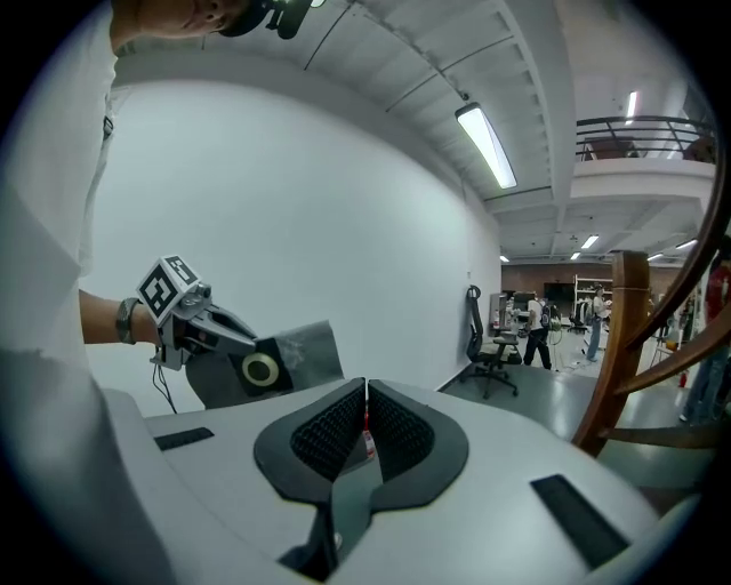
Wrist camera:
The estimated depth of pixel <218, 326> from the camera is 203 millimeters.
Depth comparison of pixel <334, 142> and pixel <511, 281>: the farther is pixel <511, 281>.
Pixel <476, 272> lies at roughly 2026 millimeters from the camera.
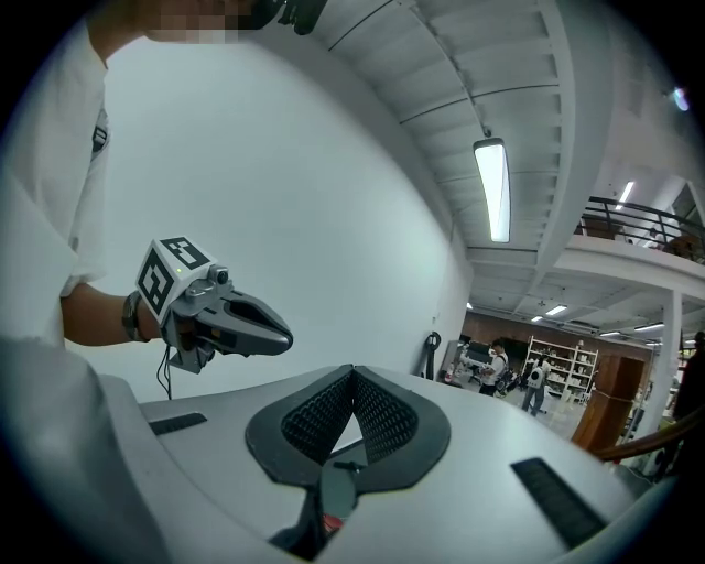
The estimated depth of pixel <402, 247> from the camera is 1092 millimeters.
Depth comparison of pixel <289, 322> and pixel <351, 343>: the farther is pixel <351, 343>.
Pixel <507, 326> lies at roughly 4396 millimeters from the camera.
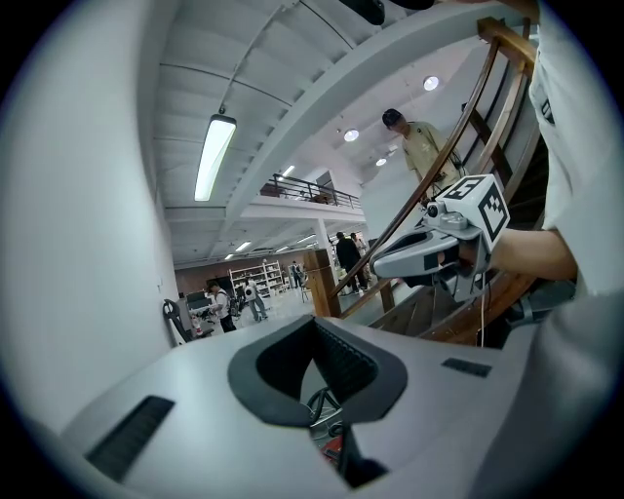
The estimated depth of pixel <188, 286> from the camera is 4603 millimeters.
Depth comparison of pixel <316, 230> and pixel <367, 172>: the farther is pixel <367, 172>.
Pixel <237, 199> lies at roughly 2088 millimeters from the camera.
